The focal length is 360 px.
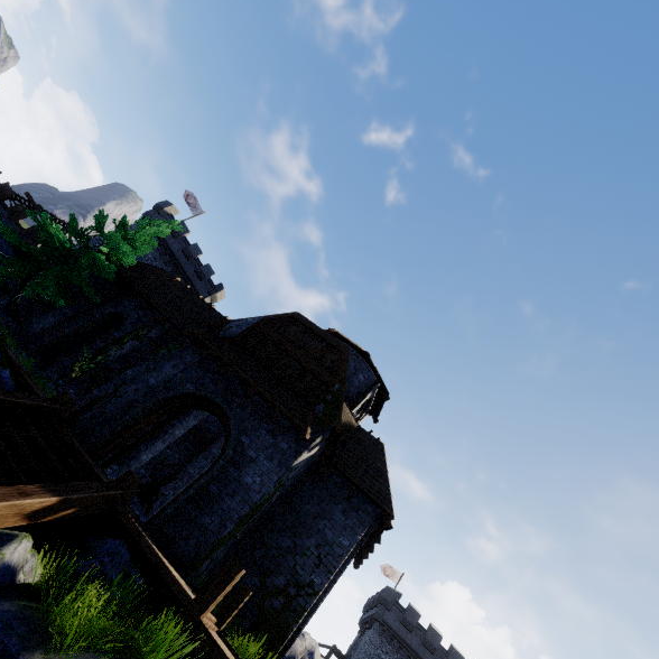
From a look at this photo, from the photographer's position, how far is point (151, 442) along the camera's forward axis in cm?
1420

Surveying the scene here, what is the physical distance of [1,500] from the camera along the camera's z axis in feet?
18.0

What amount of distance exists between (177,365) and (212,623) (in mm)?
8002

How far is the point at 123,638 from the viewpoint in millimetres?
4829

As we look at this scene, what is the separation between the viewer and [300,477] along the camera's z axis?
45.4ft

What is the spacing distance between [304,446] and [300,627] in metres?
5.67

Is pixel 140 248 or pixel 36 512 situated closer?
pixel 36 512

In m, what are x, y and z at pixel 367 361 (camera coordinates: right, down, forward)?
(1.96, 1.70, 18.92)

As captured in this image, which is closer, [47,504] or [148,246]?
[47,504]

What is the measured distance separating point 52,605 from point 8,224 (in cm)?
3947

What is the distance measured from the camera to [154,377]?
12.8m

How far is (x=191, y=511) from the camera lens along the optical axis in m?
9.99

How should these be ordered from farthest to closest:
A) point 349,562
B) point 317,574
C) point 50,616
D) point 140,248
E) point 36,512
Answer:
point 140,248, point 349,562, point 317,574, point 36,512, point 50,616

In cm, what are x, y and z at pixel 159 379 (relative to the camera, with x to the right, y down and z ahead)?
(-608, 179, 1275)

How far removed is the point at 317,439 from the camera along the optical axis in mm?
11869

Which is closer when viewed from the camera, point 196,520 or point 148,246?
point 196,520

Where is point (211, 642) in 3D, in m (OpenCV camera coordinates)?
(-2.09, 5.51, 6.21)

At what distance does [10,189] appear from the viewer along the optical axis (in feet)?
108

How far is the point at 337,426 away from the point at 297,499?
11.7 ft

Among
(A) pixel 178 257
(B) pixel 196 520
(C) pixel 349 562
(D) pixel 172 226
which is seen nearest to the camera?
(B) pixel 196 520

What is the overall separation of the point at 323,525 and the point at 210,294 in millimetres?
32043

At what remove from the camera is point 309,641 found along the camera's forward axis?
16.4 metres

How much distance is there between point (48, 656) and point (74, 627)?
393mm
